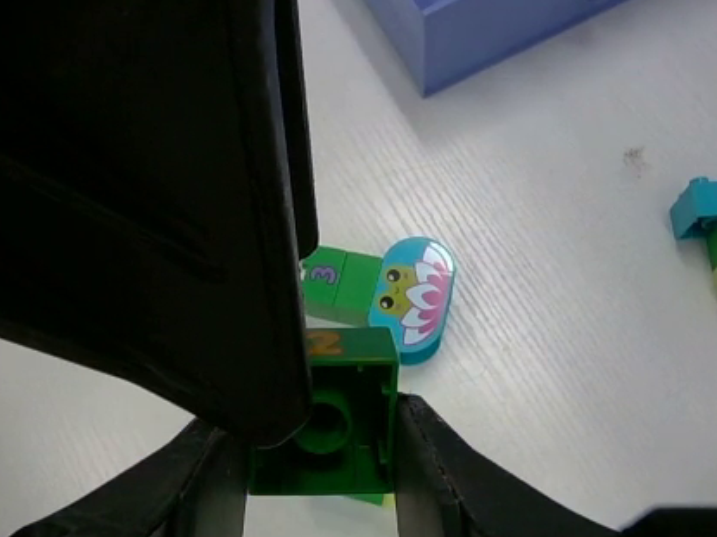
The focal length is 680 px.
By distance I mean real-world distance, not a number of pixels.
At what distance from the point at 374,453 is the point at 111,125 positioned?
0.297ft

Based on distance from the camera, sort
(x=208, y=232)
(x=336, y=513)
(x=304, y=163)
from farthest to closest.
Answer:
1. (x=336, y=513)
2. (x=304, y=163)
3. (x=208, y=232)

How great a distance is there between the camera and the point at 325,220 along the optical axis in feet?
1.32

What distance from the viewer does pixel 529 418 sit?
13.93 inches

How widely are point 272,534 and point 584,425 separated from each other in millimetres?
170

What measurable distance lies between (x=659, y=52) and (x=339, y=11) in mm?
199

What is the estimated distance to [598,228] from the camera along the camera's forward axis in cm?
38.8

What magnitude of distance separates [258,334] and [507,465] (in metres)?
0.28

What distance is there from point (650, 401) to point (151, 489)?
0.32 m

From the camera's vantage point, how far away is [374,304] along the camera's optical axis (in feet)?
1.15

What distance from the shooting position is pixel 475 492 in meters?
0.09

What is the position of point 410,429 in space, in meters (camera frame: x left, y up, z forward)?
(-0.009, -0.028, 0.117)

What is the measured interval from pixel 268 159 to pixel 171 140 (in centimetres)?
1.2

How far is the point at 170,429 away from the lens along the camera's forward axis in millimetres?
367

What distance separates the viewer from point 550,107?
41.7 centimetres

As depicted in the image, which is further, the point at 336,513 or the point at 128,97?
the point at 336,513

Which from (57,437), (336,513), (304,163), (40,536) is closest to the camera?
(40,536)

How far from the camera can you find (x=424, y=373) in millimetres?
367

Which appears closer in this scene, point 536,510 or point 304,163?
point 536,510

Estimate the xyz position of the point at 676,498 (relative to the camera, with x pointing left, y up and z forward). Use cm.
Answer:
(-15.6, -11.3, 33.5)

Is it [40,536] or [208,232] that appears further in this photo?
[208,232]

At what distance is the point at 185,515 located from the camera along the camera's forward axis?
80 mm

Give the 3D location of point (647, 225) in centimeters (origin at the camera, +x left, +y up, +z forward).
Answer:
(-15.9, 2.3, 38.6)
